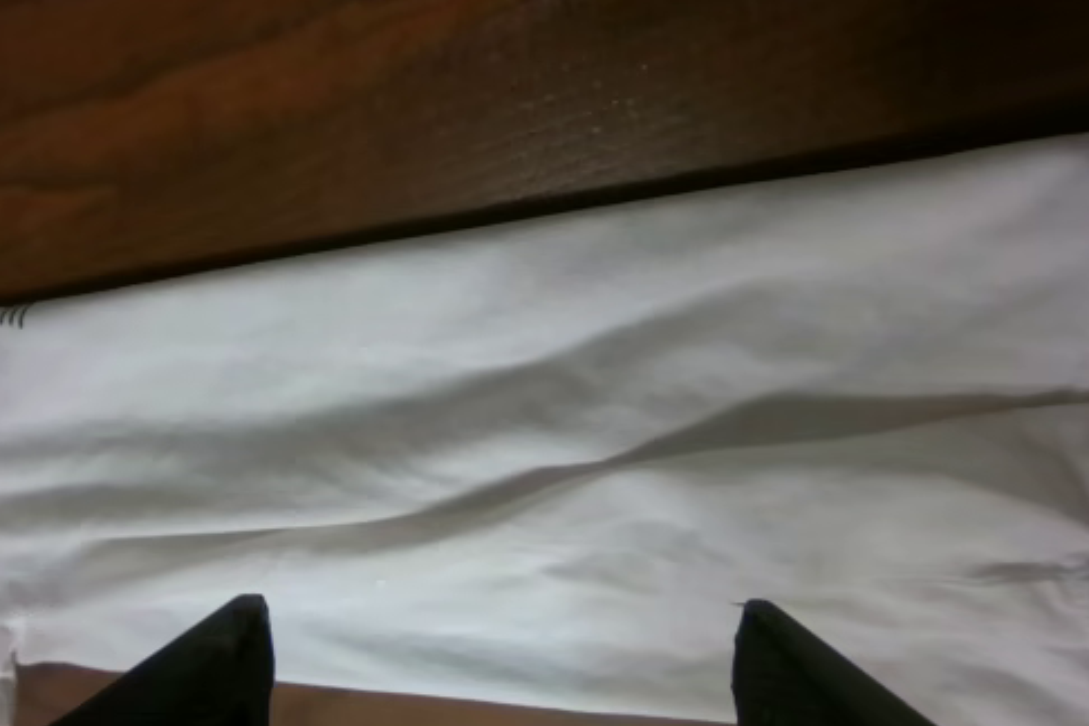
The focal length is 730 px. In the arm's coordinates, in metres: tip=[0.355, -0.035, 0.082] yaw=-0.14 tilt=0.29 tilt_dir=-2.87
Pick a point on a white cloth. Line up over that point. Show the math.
White cloth: pixel (832, 393)
Spot straight below the gripper: (612, 339)
Gap right in the picture: about 0.049 m
Gap up in the picture: about -0.004 m
Picture right, in the arm's axes = (cos(yaw), sin(yaw)) = (cos(-0.14), sin(-0.14)) = (0.990, -0.140)
Picture up, in the arm's axes = (-sin(yaw), cos(yaw)) = (0.140, 0.990)
Move = gap right * picture right + gap up * picture up = 0.049 * (0.990, -0.140) + (-0.004) * (0.140, 0.990) = (0.048, -0.011) m
New position = tip + move = (0.355, -0.035) + (0.048, -0.011) = (0.403, -0.046) m
Distance to move = sqrt(0.048^2 + (-0.011)^2) = 0.049 m
Already lined up (within 0.02 m)? 0.049 >= 0.02, so no
